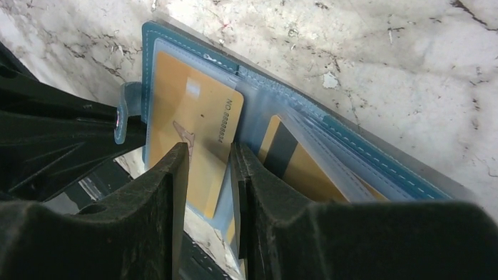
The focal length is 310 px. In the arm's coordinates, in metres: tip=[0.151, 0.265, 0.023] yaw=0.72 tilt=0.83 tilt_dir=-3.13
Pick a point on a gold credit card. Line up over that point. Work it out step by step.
Gold credit card: pixel (196, 103)
Spot straight below the gripper: (219, 144)
Offset right in the image ≈ -0.015 m
Offset up in the image ≈ 0.018 m
Image right, in the arm's axes = (cos(yaw), sin(yaw)) = (cos(0.72), sin(0.72)) = (0.752, 0.659)
Image up, in the arm's axes = (-sin(yaw), cos(yaw)) = (-0.659, 0.752)
Move = offset right * image right + offset up * image up = -0.015 * (0.752, 0.659) + 0.018 * (-0.659, 0.752) = (-0.023, 0.004) m
New position = tip + move = (0.151, 0.265) + (-0.023, 0.004) = (0.128, 0.269) m
Length of the move = sqrt((-0.023)^2 + 0.004^2) = 0.023 m
Lined up before the move (within 0.02 m)? 0.023 >= 0.02, so no
